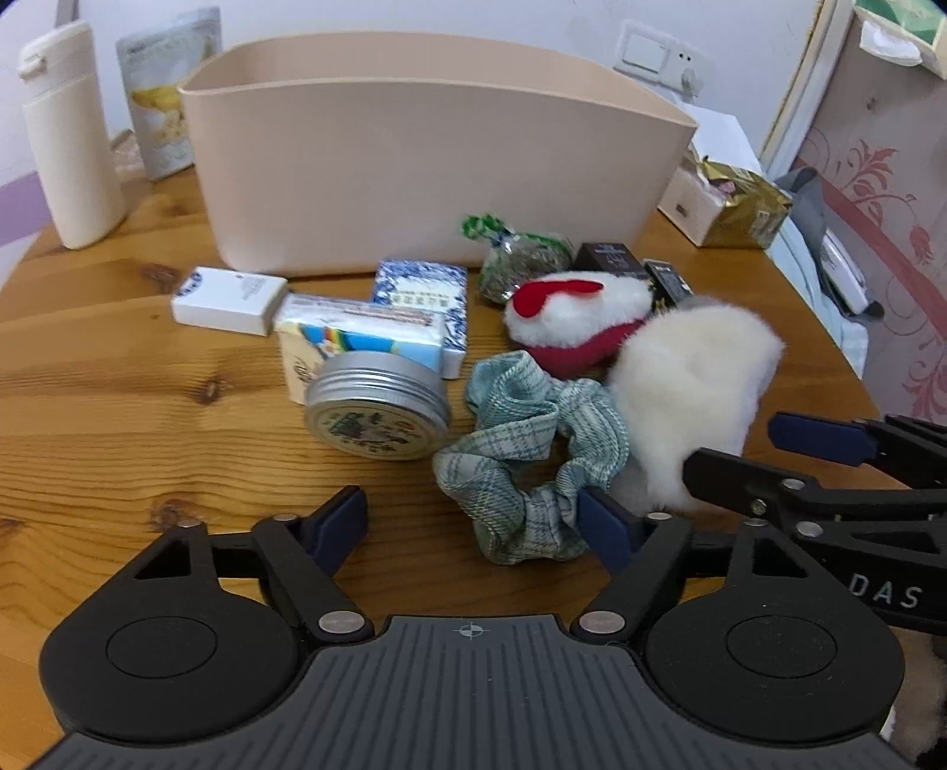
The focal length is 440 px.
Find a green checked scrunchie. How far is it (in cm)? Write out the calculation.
Location: (521, 407)
Edge pixels: (486, 555), (565, 381)
Span in pixels = √((565 - 486)² + (555 - 381)²) = 191 px
True span ≈ 6.9 cm
Depth = focal length · true span / span in pixels = 440 · 6.9 / 191 = 15.9 cm
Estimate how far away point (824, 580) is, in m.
0.058
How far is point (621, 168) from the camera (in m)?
0.209
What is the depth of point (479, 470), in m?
0.145
